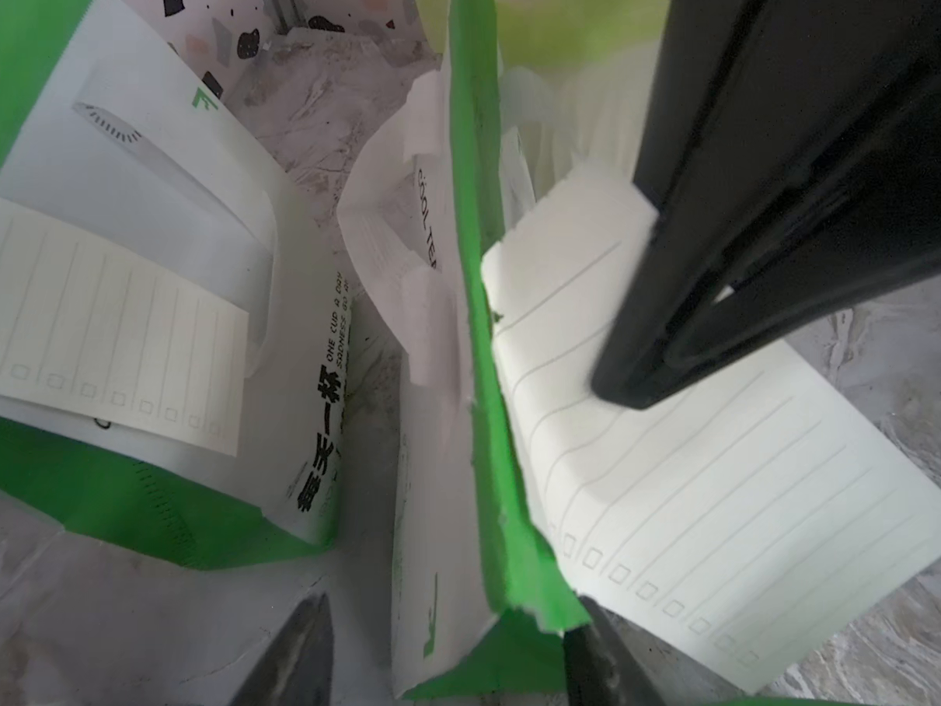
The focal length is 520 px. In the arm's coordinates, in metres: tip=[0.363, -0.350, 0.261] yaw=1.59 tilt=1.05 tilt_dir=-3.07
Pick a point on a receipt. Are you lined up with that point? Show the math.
Receipt: at (723, 487)
Where the gripper would land if lowered vertically: (493, 669)
Offset right in the picture ≈ 0.057 m
Offset up in the picture ≈ 0.025 m
Picture right, in the arm's axes = (cos(yaw), sin(yaw)) = (cos(1.59), sin(1.59)) = (-0.019, 1.000)
Picture up, in the arm's axes = (-sin(yaw), cos(yaw)) = (-1.000, -0.019)
Move = offset right × picture right + offset up × picture up = 0.057 × (-0.019, 1.000) + 0.025 × (-1.000, -0.019) = (-0.026, 0.057) m
Target = tip + move = (0.363, -0.350) + (-0.026, 0.057) = (0.337, -0.293) m
Length of the move = √((-0.026)² + 0.057²) = 0.063 m
Lined up (within 0.02 m)? 0.063 ≥ 0.02, so no
